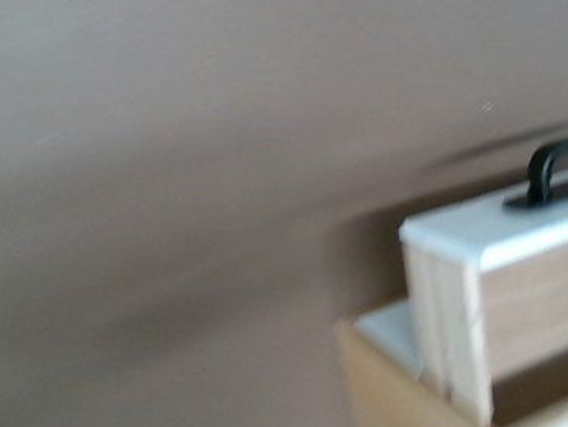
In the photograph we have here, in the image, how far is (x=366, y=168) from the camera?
0.487 meters

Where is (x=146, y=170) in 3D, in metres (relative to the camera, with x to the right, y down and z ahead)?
(-0.096, -0.030, 0.417)

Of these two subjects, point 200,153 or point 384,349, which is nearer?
point 200,153

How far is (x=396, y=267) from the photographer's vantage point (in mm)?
523

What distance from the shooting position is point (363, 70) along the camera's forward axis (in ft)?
1.527

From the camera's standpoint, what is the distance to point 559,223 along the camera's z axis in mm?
340

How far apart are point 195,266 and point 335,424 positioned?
205 millimetres

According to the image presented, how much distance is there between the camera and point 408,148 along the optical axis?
49.9cm

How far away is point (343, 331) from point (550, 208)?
203 mm

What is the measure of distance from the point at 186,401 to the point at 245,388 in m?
0.050

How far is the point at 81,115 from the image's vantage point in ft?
1.288

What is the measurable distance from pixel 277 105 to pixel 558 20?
0.275 m

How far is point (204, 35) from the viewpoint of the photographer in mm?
411

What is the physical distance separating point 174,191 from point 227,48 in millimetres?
108

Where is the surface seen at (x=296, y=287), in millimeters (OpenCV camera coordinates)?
(10, 61, 487)

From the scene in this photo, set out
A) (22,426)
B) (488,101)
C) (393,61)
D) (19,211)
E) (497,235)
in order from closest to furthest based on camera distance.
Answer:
(497,235)
(19,211)
(22,426)
(393,61)
(488,101)

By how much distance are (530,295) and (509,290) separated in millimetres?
21

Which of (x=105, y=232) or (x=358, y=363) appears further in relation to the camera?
(x=358, y=363)

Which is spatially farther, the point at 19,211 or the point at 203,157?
the point at 203,157

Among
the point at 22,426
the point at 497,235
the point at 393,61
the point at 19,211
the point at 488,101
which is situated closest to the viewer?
the point at 497,235

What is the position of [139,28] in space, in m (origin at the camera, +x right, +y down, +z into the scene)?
(-0.096, -0.123, 0.394)

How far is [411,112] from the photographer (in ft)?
1.611

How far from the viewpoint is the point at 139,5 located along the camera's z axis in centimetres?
39.1
